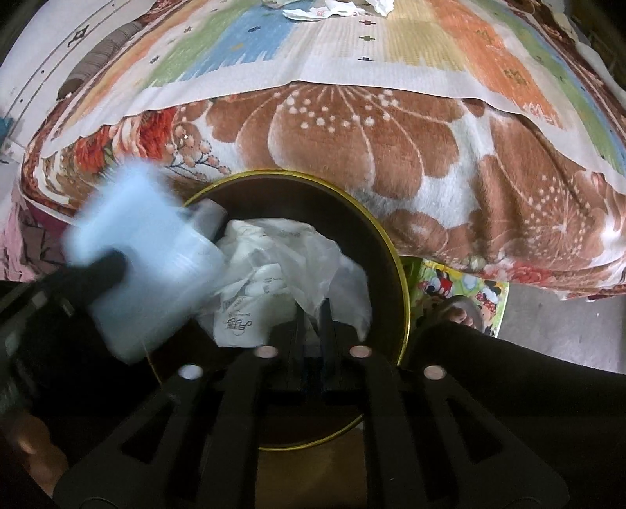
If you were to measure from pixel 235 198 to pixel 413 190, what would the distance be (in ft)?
0.53

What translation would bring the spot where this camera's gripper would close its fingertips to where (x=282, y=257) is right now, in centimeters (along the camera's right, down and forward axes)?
(-1.7, -3.1, 0.6)

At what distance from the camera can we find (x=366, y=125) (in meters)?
0.15

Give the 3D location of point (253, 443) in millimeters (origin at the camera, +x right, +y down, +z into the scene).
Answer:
(-14, 47, 42)

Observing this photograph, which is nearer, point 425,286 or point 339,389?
point 339,389

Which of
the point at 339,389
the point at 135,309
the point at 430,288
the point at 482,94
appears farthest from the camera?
the point at 430,288

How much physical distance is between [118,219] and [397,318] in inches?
7.19

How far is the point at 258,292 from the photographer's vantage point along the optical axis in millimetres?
142

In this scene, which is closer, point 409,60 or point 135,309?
point 135,309

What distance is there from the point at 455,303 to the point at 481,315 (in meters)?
0.07

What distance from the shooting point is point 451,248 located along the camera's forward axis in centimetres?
22.7

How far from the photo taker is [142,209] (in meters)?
0.09

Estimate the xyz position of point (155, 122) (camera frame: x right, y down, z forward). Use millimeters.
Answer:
(-159, -127, 183)

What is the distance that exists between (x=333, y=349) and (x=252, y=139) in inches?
6.44

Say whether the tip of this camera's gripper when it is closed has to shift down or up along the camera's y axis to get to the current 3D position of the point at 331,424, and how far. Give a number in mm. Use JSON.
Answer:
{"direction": "down", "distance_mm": 100}

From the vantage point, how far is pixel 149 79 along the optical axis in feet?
0.70

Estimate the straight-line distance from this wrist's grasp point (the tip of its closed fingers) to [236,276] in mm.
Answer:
52

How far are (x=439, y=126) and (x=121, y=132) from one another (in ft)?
1.07

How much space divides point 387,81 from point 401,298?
163 mm

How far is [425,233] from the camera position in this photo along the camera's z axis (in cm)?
21.5

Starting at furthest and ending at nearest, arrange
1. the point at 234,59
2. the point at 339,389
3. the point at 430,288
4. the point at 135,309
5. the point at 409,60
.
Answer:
the point at 430,288
the point at 234,59
the point at 409,60
the point at 135,309
the point at 339,389

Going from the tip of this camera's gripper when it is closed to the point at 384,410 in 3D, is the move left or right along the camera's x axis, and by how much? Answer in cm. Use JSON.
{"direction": "right", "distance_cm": 1.8}

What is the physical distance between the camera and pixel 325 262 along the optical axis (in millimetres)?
130

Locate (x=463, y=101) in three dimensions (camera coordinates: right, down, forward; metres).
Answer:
(0.116, -0.111, 0.130)

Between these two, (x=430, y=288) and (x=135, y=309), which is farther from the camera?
(x=430, y=288)

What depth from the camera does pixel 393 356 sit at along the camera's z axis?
6.07 inches

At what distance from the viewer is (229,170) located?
0.20 m
